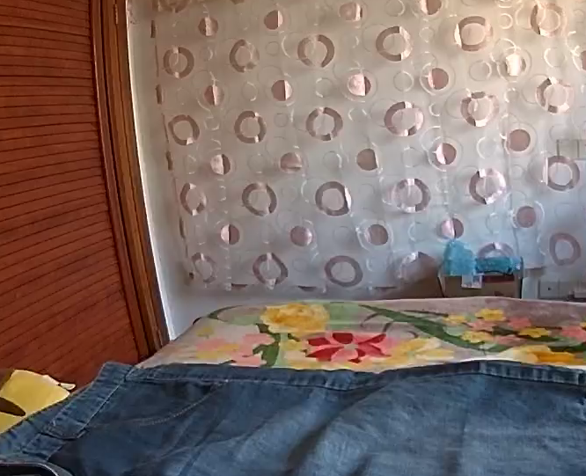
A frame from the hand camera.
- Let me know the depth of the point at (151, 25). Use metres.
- 2.277 m
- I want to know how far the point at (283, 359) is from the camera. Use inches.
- 48.5 in
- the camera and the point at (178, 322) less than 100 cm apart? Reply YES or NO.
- NO
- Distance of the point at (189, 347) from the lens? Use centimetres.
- 133.1 cm
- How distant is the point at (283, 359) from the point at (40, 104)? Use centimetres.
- 84.6 cm
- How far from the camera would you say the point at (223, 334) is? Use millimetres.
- 1408 mm
